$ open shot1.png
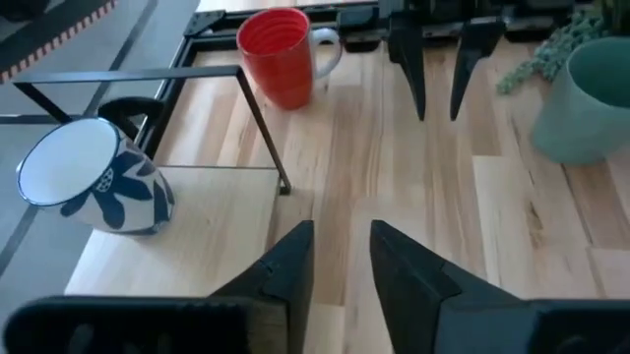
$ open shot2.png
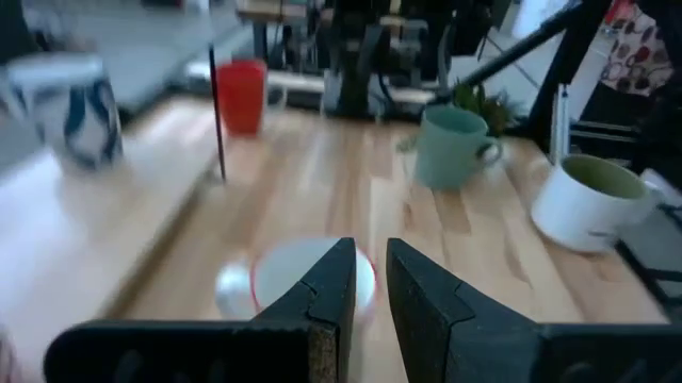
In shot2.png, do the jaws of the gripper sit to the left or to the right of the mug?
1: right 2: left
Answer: 2
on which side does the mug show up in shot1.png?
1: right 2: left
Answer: 2
